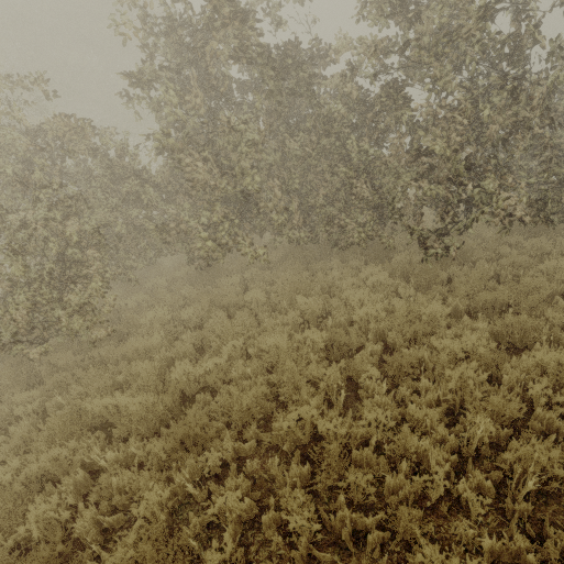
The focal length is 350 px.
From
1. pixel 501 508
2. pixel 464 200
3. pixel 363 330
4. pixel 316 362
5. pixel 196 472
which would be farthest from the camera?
pixel 464 200

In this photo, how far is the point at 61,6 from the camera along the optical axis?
23.4m

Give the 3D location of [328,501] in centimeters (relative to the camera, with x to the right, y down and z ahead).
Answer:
(56, 264, 402)

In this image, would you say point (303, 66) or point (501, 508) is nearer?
point (501, 508)

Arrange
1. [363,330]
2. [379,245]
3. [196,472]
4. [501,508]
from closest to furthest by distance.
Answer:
[501,508] → [196,472] → [363,330] → [379,245]

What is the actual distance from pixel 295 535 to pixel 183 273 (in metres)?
8.22

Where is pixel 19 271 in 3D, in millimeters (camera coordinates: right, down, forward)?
(-4447, -160, 6252)

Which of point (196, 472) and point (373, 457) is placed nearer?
point (373, 457)

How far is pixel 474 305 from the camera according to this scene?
22.0 feet

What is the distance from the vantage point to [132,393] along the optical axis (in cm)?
610

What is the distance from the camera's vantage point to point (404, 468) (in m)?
3.98

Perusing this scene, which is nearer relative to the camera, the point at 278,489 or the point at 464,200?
the point at 278,489

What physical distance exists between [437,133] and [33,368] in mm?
9737

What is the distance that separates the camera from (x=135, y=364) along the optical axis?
6636 millimetres

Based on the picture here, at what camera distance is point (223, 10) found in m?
6.55

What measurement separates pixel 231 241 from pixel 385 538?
659 centimetres

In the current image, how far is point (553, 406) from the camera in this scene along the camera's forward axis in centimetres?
436

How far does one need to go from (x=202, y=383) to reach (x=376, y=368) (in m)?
3.17

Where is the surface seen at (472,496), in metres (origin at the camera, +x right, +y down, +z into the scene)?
(1.97, 2.22, 3.40)

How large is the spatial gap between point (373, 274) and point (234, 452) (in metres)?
5.24

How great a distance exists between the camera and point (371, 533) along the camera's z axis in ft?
11.8

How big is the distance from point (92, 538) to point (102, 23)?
2881cm

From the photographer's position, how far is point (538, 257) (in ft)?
27.0
